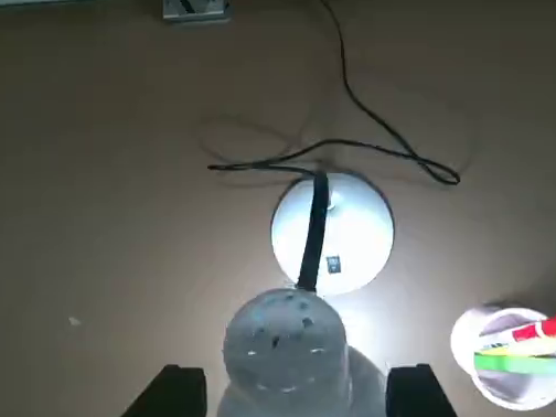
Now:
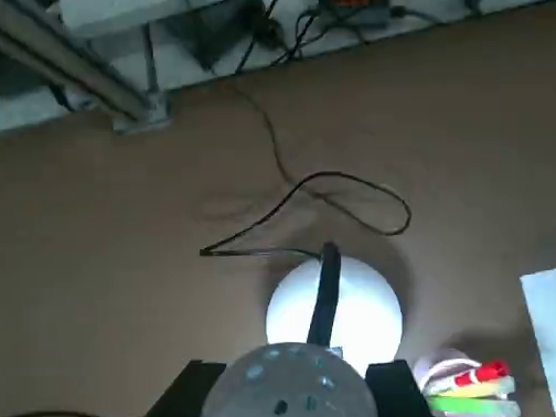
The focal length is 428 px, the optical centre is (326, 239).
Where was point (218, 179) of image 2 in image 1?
[272, 88]
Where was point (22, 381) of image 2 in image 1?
[21, 274]
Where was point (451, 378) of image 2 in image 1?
[508, 333]
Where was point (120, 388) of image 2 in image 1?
[128, 298]
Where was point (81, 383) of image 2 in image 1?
[85, 286]
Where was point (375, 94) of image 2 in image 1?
[459, 23]
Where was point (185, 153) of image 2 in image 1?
[240, 56]
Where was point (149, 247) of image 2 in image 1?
[184, 151]
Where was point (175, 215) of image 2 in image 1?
[218, 121]
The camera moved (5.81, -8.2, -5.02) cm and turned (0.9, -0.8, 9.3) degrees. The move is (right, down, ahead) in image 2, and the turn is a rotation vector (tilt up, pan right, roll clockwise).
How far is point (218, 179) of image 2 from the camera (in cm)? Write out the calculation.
In image 1: (272, 88)
Lens distortion: small
Corrected for the turn = (272, 88) rotated by (-0.9, 0.8, -9.3) degrees = (255, 106)
Parallax in y = 106 − 179 = -73 px
Pixels from centre = 106 − 239 = -133 px
Depth = (focal length × move down − pixels from centre × move ahead) / parallax = (428 × (-8.2) − (-133) × (-5.02)) / (-73) = (-3509.6 − 667.66) / (-73) = -4177.26 / (-73) = 57.2 cm
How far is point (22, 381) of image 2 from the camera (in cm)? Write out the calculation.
In image 1: (21, 274)
Lens distortion: small
Corrected for the turn = (21, 274) rotated by (-0.9, 0.8, -9.3) degrees = (39, 328)
Parallax in y = 328 − 381 = -53 px
Pixels from centre = 328 − 239 = 89 px
Depth = (focal length × move down − pixels from centre × move ahead) / parallax = (428 × (-8.2) − 89 × (-5.02)) / (-53) = (-3509.6 − (-446.78)) / (-53) = -3062.82 / (-53) = 57.8 cm
